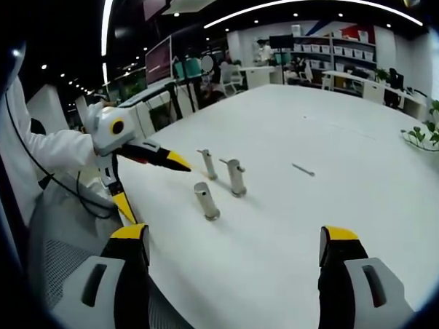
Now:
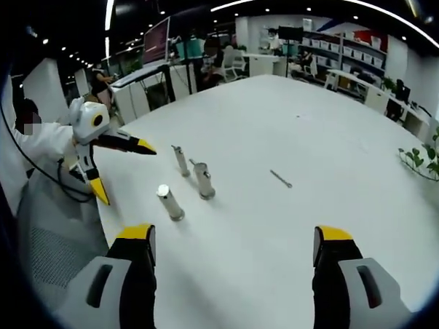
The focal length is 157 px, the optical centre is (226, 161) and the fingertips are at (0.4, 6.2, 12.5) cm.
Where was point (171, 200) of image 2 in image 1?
[208, 197]
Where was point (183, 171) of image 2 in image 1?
[210, 174]
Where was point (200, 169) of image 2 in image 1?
[233, 165]
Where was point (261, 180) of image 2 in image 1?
[286, 172]
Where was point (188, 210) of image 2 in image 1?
[223, 209]
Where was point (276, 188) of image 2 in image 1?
[301, 179]
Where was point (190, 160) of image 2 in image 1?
[220, 160]
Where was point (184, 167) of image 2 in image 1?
[211, 171]
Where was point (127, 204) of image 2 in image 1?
[155, 222]
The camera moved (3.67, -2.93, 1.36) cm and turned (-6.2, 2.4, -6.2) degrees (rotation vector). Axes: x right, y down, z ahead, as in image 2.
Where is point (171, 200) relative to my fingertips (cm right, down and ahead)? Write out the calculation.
Match in image 1: (208, 197)
Lens distortion: too large to triangulate
Estimated depth ≈ 19.4 cm
Right of the camera ≈ -7.3 cm
Down from the camera ≈ 5.2 cm
From the fingertips = (right, down, depth) − fingertips = (-7.3, 5.2, 19.4) − (0.4, 6.2, 12.5) = (-7.7, -1.0, 6.9) cm
Between the fingers? no
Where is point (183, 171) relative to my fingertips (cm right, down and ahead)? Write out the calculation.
Match in image 1: (210, 174)
Lens distortion: too large to triangulate
Estimated depth ≈ 28.1 cm
Right of the camera ≈ -8.1 cm
Down from the camera ≈ 1.8 cm
From the fingertips = (right, down, depth) − fingertips = (-8.1, 1.8, 28.1) − (0.4, 6.2, 12.5) = (-8.5, -4.4, 15.6) cm
Between the fingers? no
